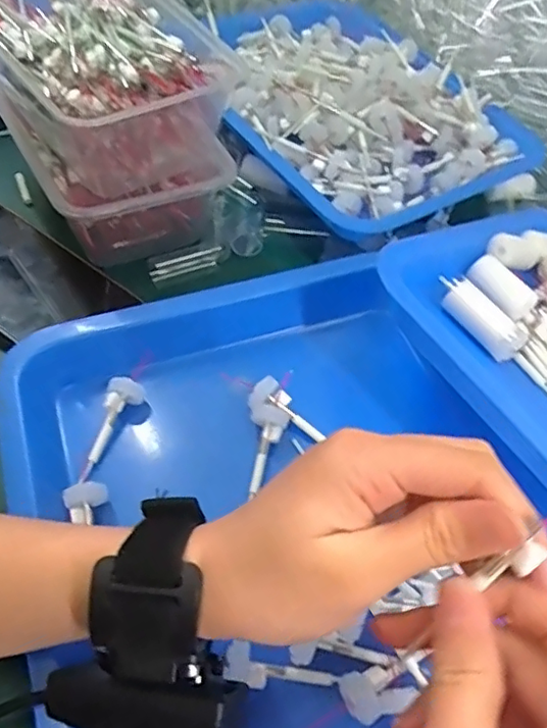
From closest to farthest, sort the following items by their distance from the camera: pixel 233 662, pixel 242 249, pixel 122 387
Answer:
pixel 233 662 → pixel 122 387 → pixel 242 249

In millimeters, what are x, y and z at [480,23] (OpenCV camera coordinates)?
(210, -344, 629)

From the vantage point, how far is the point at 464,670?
0.539 feet

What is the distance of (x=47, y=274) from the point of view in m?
0.392

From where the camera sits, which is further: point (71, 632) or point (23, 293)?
point (23, 293)

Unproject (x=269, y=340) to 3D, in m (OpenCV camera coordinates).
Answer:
(-0.002, -0.015, 0.383)

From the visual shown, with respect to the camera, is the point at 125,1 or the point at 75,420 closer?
the point at 75,420

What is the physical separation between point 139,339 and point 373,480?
0.206m

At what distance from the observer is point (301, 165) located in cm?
45.5

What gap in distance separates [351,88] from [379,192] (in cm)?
9.5

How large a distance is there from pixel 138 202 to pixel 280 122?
0.162 meters

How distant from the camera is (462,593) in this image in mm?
180

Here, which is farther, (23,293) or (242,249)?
(242,249)

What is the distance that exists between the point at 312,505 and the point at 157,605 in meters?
0.061

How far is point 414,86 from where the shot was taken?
0.485 meters

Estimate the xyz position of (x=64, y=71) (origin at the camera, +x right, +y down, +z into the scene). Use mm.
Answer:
(-120, -167, 358)

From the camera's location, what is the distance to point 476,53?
0.614 m

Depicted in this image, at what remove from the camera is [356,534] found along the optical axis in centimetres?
18.4

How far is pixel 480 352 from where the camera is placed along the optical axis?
34.3 centimetres

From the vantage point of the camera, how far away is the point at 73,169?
388 mm

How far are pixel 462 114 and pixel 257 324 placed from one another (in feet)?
0.876

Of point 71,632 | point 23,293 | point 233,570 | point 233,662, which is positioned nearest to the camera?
point 233,570

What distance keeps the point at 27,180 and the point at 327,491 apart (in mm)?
353
